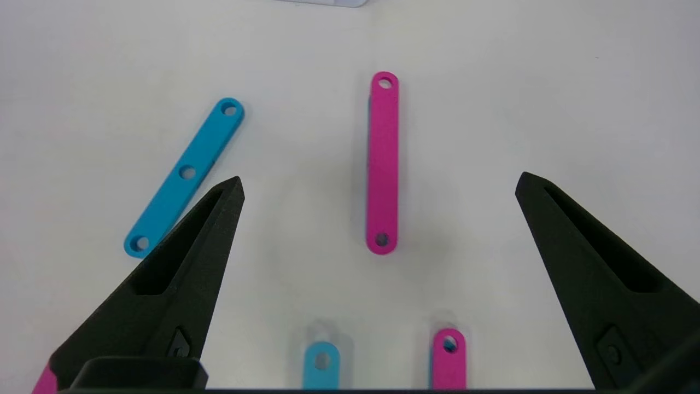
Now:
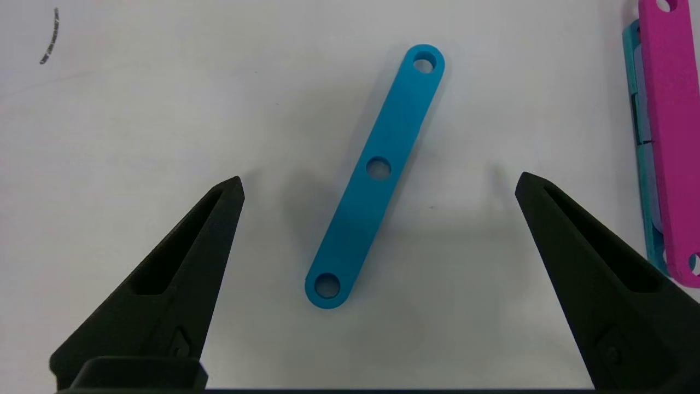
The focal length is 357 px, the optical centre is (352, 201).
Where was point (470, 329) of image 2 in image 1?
[238, 279]
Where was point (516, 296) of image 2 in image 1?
[273, 259]
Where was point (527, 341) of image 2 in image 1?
[276, 289]
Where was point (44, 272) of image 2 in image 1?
out of view
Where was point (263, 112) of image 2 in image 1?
[120, 134]
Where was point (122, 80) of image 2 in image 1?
[24, 108]
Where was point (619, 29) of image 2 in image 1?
[367, 97]
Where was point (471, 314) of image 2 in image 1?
[240, 270]
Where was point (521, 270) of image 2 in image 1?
[279, 243]
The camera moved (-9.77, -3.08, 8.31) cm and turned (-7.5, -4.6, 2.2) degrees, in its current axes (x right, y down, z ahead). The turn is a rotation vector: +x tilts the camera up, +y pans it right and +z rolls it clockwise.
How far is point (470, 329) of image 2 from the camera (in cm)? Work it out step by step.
Same point in image 1: (238, 279)
Lens distortion: small
With the camera's turn undone = (238, 279) rotated by (7.5, 4.6, -2.2) degrees = (273, 234)
Disparity in x = 273 - 470 = -197 px
Pixels from centre = 273 - 352 = -79 px
Depth = (focal length * move right - pixels from centre * move ahead) / disparity = (357 * (-9.77) - (-79) * 8.31) / (-197) = (-3487.89 - (-656.49)) / (-197) = -2831.4 / (-197) = 14.4 cm
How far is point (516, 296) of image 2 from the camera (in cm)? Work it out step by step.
Same point in image 1: (273, 259)
Lens distortion: small
With the camera's turn undone = (273, 259) rotated by (7.5, 4.6, -2.2) degrees = (305, 214)
Disparity in x = 305 - 516 = -211 px
Pixels from centre = 305 - 352 = -47 px
Depth = (focal length * move right - pixels from centre * move ahead) / disparity = (357 * (-9.77) - (-47) * 8.31) / (-211) = (-3487.89 - (-390.57)) / (-211) = -3097.32 / (-211) = 14.7 cm
